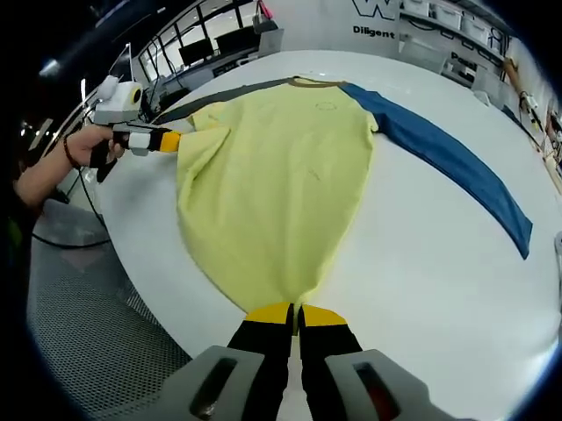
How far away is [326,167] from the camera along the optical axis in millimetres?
178

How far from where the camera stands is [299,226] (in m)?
0.148

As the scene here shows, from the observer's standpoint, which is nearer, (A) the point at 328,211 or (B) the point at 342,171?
(A) the point at 328,211

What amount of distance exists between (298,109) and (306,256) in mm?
234

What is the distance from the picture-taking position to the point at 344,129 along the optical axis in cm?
20.9

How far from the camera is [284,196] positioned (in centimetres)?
16.6

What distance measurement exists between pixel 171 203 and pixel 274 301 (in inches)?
6.64

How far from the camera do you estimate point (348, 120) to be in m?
0.221

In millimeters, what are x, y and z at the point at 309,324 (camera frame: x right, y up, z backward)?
(8, -51, -81)

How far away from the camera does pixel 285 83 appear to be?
333mm

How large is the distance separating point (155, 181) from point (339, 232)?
0.267 meters

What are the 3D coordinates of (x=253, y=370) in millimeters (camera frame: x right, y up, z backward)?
(-14, -52, -47)

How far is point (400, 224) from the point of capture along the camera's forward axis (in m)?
0.139

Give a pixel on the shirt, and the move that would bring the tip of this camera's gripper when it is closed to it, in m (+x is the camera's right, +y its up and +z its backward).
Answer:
(281, 184), offset (-0.022, 0.089, -0.047)

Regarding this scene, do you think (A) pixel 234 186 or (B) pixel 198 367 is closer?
(B) pixel 198 367

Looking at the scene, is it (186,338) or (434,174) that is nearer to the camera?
(186,338)

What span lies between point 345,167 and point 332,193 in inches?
1.43

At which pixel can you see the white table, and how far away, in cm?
(439, 263), 11.5 cm

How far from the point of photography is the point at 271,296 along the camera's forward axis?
123mm
